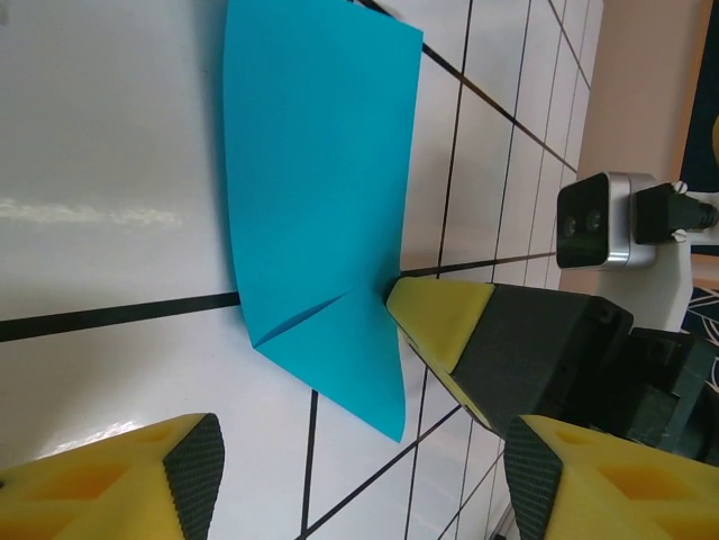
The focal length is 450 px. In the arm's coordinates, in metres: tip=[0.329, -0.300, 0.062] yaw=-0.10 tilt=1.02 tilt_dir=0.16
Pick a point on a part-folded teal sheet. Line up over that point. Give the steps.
Part-folded teal sheet: at (322, 72)
Spot straight below the gripper: (203, 373)
Offset right in the image: about 0.048 m
Offset up in the image: about 0.082 m
Image right, in the arm's axes = (cos(yaw), sin(yaw)) = (cos(-0.10), sin(-0.10)) = (0.995, -0.100)
Image up, in the arm's axes = (-sin(yaw), cos(yaw)) = (0.100, 0.995)
Move = offset right * image right + offset up * image up = 0.048 * (0.995, -0.100) + 0.082 * (0.100, 0.995) = (0.056, 0.077) m
Goal = tip + move = (0.329, -0.300) + (0.056, 0.077) = (0.385, -0.223) m
Distance to move = sqrt(0.056^2 + 0.077^2) = 0.095 m
Already lined up (within 0.02 m)? 0.095 >= 0.02, so no
